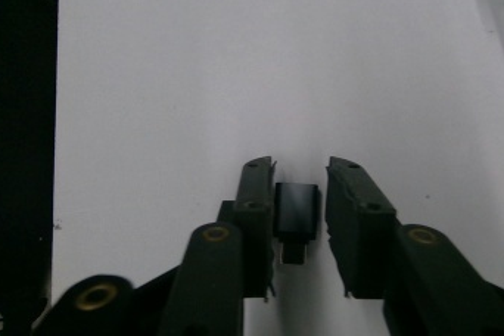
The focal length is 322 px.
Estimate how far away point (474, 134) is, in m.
0.118
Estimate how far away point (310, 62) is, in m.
0.125
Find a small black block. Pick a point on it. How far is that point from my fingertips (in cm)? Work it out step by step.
Where the fingertips would meet: pixel (293, 177), depth ≈ 11.2 cm
Small black block: pixel (295, 211), depth ≈ 10.3 cm
Ahead = object depth − fingertip depth = 10.3 − 11.2 = -0.9 cm
Right of the fingertips ≈ 0.0 cm
Down from the fingertips ≈ 1.0 cm
Total distance = √(ahead² + right² + down²) = √((-0.9)² + 0.0² + 1.0²) = 1.3 cm
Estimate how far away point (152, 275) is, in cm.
10.8
